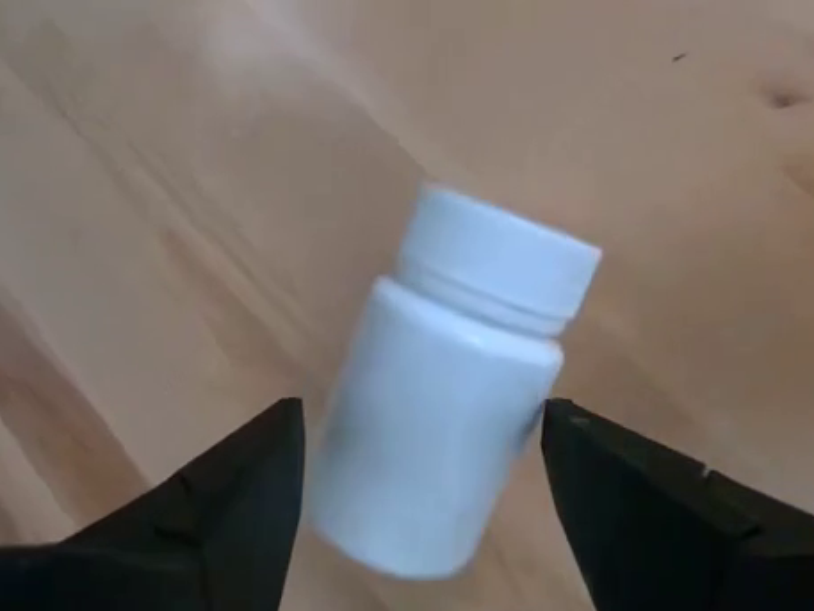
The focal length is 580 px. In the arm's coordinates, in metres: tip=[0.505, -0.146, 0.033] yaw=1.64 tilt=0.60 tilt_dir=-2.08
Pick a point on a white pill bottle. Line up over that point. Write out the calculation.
White pill bottle: pixel (456, 357)
Going straight down, the gripper lands at: (433, 419)
Offset right in the picture ~ 0.009 m
Offset up in the picture ~ 0.013 m
Picture right, in the arm's axes = (cos(yaw), sin(yaw)) = (cos(1.64), sin(1.64)) = (-0.069, 0.998)
Picture up, in the arm's axes = (-sin(yaw), cos(yaw)) = (-0.998, -0.069)
Move = offset right * picture right + offset up * picture up = 0.009 * (-0.069, 0.998) + 0.013 * (-0.998, -0.069) = (-0.014, 0.008) m
New position = tip + move = (0.505, -0.146) + (-0.014, 0.008) = (0.491, -0.138) m
Distance to move = sqrt((-0.014)**2 + 0.008**2) = 0.016 m
Lined up before moving (within 0.02 m)? 0.016 < 0.02, so yes
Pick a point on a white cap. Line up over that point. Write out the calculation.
White cap: pixel (492, 260)
Going straight down, the gripper lands at: (433, 419)
Offset right in the picture ~ 0.014 m
Offset up in the picture ~ 0.029 m
Picture right, in the arm's axes = (cos(yaw), sin(yaw)) = (cos(1.64), sin(1.64)) = (-0.069, 0.998)
Picture up, in the arm's axes = (-sin(yaw), cos(yaw)) = (-0.998, -0.069)
Move = offset right * picture right + offset up * picture up = 0.014 * (-0.069, 0.998) + 0.029 * (-0.998, -0.069) = (-0.030, 0.012) m
New position = tip + move = (0.505, -0.146) + (-0.030, 0.012) = (0.475, -0.134) m
Distance to move = sqrt((-0.030)**2 + 0.012**2) = 0.032 m
Lined up before moving (within 0.02 m)? 0.032 >= 0.02, so no
